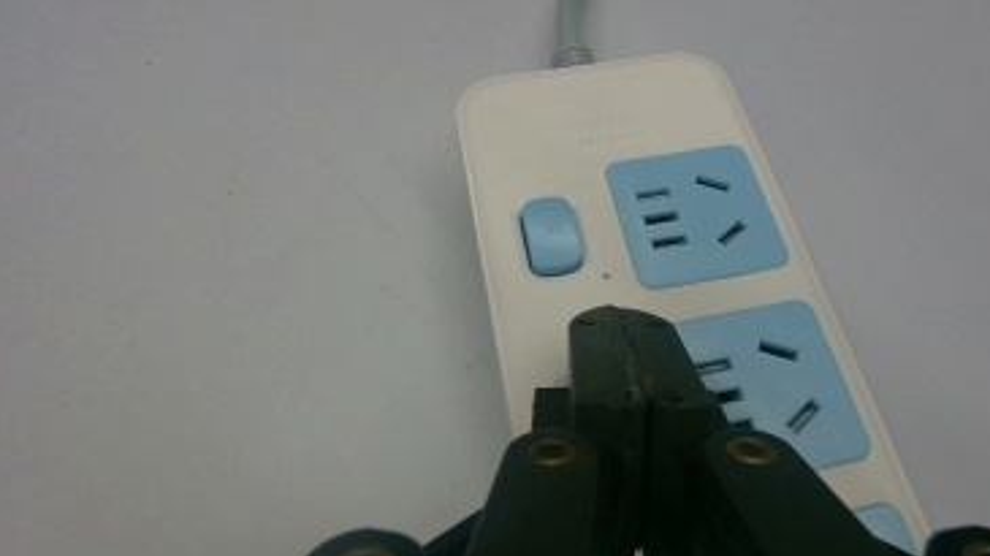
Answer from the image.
The blue switch is roughly 1 centimeter across.
The power strip appears at a camera distance of 14 centimeters.
